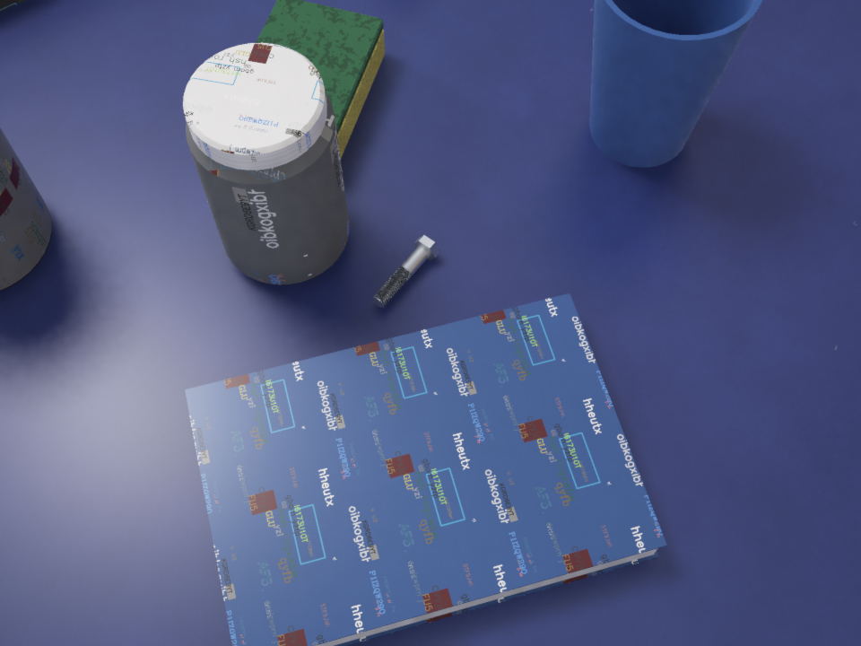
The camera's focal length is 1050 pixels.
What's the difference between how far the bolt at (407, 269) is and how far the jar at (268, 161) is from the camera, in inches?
approx. 3.5 in

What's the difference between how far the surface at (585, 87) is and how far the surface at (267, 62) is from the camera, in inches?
approx. 5.5 in

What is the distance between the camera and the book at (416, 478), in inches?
approx. 18.9 in

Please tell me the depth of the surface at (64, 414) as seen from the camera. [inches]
approx. 20.4 in

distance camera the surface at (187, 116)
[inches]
approx. 18.0 in

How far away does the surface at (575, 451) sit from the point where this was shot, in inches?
approx. 19.1 in

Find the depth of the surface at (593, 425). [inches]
approx. 19.3 in

